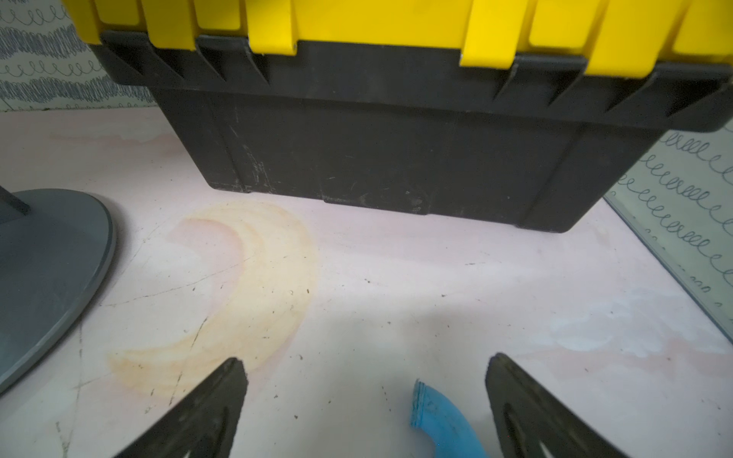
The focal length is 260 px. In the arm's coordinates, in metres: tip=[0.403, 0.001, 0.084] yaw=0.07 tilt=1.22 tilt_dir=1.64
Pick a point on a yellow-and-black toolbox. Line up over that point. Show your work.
Yellow-and-black toolbox: pixel (377, 138)
Going straight down, the gripper lands at: (363, 410)
Error right in the picture ≈ 0.008 m
Error up in the picture ≈ 0.132 m
Picture right, in the arm's axes = (cos(yaw), sin(yaw)) = (cos(0.07), sin(0.07)) = (0.998, 0.070)
Picture up, in the arm's axes = (-sin(yaw), cos(yaw)) = (-0.070, 0.998)
Move = error right * picture right + error up * picture up = 0.008 * (0.998, 0.070) + 0.132 * (-0.070, 0.998) = (-0.001, 0.132) m
Target = tip + move = (0.403, 0.001) + (-0.001, 0.132) = (0.402, 0.133) m
Length of the move = sqrt((-0.001)^2 + 0.132^2) = 0.132 m
Already lined up (within 0.02 m)? 0.132 >= 0.02, so no
